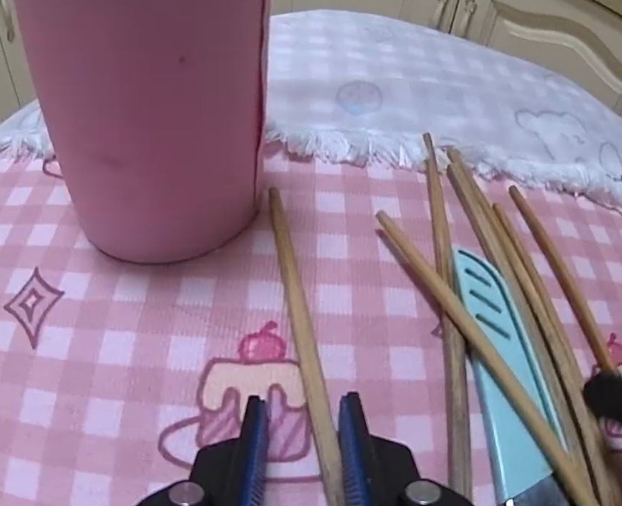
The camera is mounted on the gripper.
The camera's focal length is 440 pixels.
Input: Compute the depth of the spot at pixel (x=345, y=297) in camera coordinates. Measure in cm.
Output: 15.5
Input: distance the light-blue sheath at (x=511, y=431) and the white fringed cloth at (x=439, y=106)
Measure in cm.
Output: 18.8
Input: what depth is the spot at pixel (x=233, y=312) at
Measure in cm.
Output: 14.6
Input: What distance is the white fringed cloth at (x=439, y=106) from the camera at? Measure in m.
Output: 0.244
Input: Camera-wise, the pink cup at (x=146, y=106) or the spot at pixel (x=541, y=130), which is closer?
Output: pink cup at (x=146, y=106)
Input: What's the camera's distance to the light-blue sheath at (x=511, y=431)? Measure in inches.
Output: 4.8
